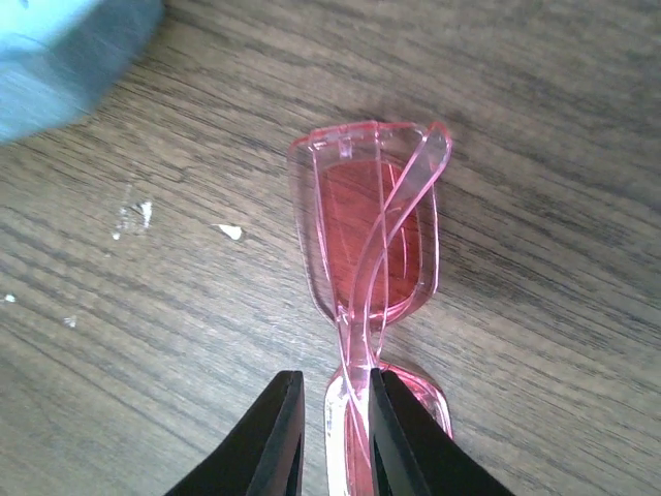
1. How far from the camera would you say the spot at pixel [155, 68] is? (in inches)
Its depth is about 5.7 in.
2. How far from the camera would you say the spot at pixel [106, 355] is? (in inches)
Its depth is about 6.8 in.
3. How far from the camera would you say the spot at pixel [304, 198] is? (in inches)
Its depth is about 5.5 in.
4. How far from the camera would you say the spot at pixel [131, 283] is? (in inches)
Its depth is about 6.4 in.
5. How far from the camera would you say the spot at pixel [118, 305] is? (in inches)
Its depth is about 6.5 in.
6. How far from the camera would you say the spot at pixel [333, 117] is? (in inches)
Its depth is about 5.2 in.
